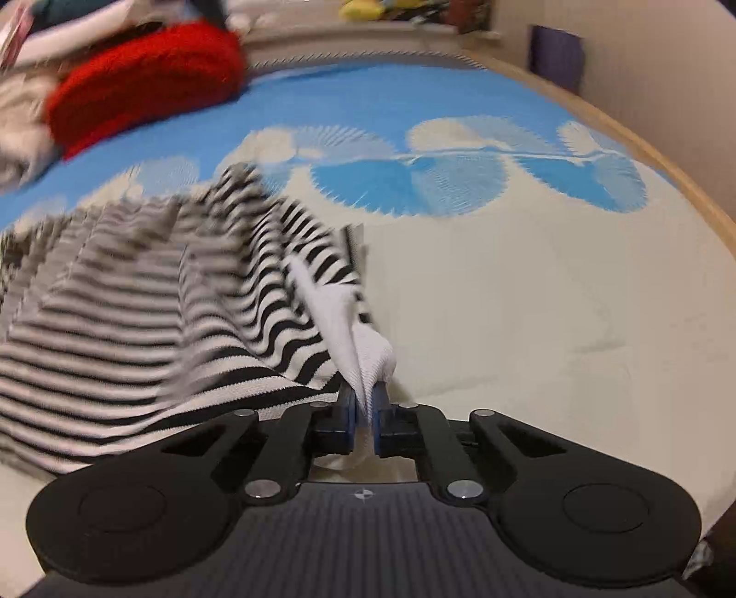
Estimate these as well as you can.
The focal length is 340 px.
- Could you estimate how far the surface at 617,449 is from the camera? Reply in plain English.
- The surface at 617,449 sits about 18.6 centimeters away.
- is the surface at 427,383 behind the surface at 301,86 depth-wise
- no
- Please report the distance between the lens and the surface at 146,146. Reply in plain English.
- About 56.5 centimeters.
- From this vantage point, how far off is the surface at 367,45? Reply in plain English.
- Estimated at 103.9 centimeters.
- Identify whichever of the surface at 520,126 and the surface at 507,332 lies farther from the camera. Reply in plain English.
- The surface at 520,126 is further away.
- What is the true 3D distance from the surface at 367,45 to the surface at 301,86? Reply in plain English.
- They're about 56.6 centimeters apart.
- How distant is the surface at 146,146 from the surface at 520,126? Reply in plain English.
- approx 76.2 centimeters
